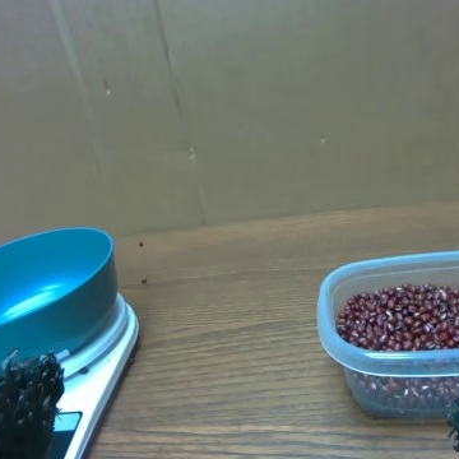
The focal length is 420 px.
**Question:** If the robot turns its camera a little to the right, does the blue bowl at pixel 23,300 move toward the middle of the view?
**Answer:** no

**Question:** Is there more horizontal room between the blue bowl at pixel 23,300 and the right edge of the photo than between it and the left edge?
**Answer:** yes

